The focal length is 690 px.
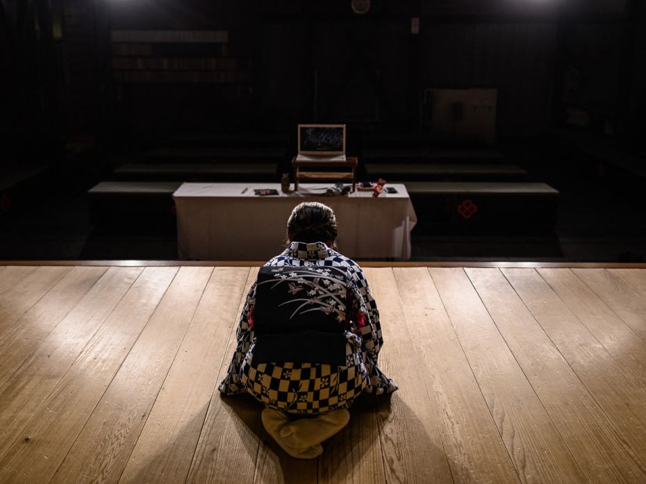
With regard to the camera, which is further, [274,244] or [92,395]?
[274,244]

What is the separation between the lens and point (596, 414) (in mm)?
2686

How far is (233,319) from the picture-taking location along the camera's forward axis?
355 cm

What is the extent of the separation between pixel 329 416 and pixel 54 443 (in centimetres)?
100

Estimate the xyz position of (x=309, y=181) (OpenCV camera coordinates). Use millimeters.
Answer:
(-137, -612, 6965)

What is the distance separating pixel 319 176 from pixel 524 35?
6259mm

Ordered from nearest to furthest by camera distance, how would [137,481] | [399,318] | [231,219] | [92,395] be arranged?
[137,481], [92,395], [399,318], [231,219]

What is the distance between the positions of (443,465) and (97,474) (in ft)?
3.88

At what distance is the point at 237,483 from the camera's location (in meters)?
2.29

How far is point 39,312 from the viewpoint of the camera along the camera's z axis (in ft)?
11.9

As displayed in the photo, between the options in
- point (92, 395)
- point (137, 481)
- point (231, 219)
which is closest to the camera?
point (137, 481)

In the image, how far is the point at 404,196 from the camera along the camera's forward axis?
4977 millimetres

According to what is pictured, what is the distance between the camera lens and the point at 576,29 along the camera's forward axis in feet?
32.4

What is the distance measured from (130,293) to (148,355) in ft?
2.76

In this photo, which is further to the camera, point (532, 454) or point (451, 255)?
point (451, 255)

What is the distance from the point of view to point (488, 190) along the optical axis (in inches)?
245

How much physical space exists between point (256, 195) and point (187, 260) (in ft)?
2.32

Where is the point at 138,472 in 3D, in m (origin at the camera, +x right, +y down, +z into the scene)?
(-0.63, 0.78, 2.34)

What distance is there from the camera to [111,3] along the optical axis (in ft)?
31.7

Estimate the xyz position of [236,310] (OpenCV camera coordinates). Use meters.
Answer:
(-0.46, 0.37, 3.66)

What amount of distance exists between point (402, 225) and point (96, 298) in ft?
7.36

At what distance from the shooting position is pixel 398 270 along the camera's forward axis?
170 inches

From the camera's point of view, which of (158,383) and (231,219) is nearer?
(158,383)
